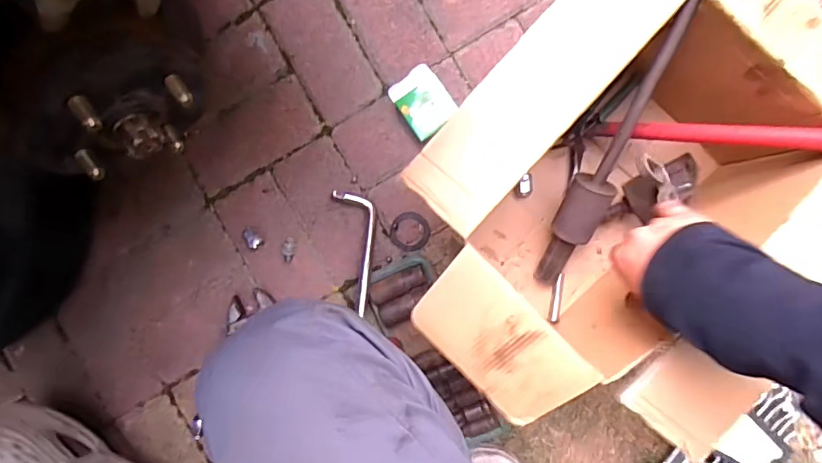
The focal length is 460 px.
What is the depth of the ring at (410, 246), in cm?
63.2
